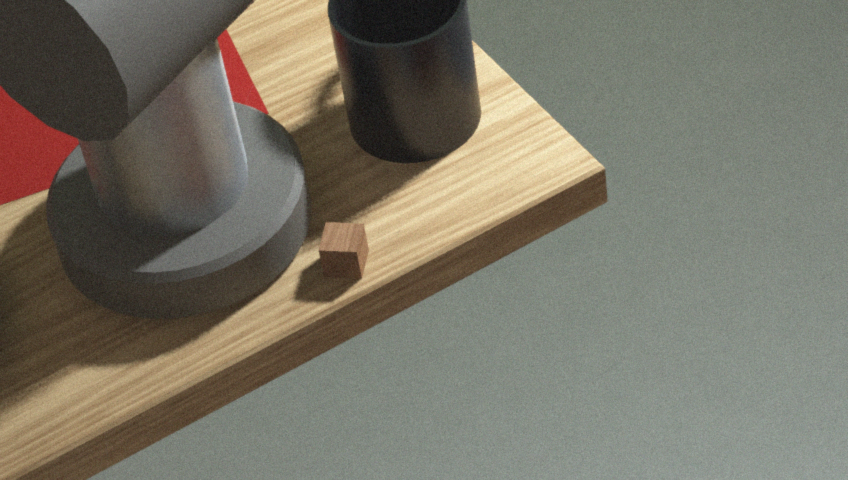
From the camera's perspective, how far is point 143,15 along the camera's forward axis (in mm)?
963

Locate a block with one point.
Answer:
(343, 250)

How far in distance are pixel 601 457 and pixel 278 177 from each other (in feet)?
3.630

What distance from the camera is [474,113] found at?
115.7cm

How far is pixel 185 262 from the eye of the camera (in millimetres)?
1071

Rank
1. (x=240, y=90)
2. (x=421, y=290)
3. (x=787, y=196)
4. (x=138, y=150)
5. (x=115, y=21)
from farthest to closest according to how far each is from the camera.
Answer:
(x=787, y=196) > (x=240, y=90) > (x=421, y=290) > (x=138, y=150) > (x=115, y=21)

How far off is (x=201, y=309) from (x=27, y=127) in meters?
0.196

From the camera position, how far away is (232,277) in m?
1.078

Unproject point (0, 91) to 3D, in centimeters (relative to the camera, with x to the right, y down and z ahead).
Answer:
(-24.8, -8.7, 123.5)

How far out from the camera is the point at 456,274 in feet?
3.680

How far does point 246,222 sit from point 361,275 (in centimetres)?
6.6

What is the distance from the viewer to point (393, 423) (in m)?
2.214

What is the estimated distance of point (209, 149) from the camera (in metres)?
1.060

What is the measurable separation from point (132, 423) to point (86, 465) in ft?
0.102

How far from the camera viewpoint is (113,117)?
987 mm

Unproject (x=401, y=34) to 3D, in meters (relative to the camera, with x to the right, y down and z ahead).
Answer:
(-0.013, -0.115, 1.179)

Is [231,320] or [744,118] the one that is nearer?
[231,320]

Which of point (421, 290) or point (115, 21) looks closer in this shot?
point (115, 21)
